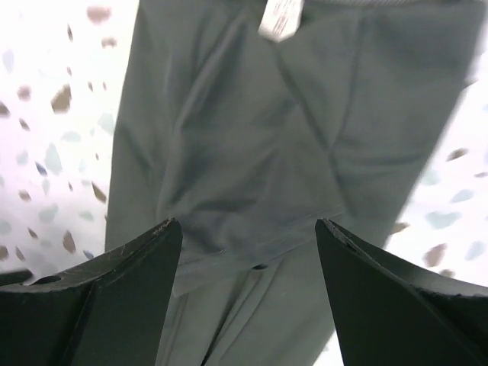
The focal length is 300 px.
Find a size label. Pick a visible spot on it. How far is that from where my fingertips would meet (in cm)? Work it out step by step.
Where the fingertips would meet: at (247, 223), depth ≈ 14.9 cm
Size label: at (280, 23), depth ≈ 20.1 cm
Forward = object depth - fingertip depth = 20.1 - 14.9 = 5.2 cm
Right of the fingertips ≈ 2.2 cm
Down from the fingertips ≈ -12.9 cm
Distance = √(forward² + right² + down²) = √(5.2² + 2.2² + (-12.9)²) = 14.1 cm
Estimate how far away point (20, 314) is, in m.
0.048
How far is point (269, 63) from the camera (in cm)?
20.8
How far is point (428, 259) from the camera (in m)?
0.230
